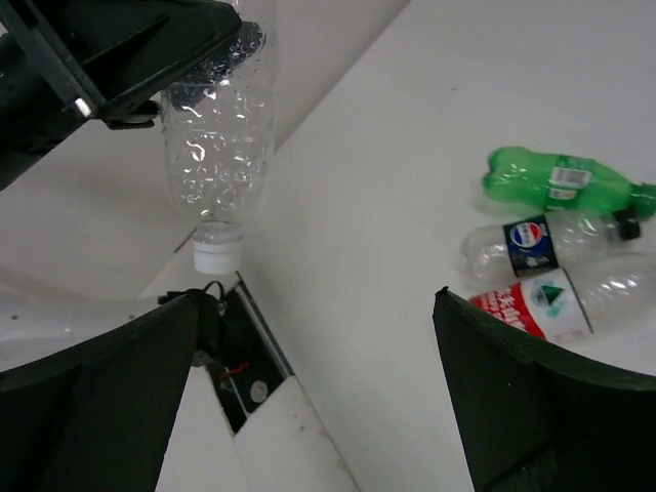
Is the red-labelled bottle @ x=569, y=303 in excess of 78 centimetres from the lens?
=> no
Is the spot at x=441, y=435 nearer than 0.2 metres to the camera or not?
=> no
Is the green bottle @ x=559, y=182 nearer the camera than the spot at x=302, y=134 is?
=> yes
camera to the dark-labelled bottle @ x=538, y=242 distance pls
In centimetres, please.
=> It's 37.8 centimetres away.
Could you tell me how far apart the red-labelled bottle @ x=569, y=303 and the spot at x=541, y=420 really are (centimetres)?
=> Around 31.2 centimetres, point to point.
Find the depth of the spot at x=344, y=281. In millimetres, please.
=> Approximately 558 millimetres.
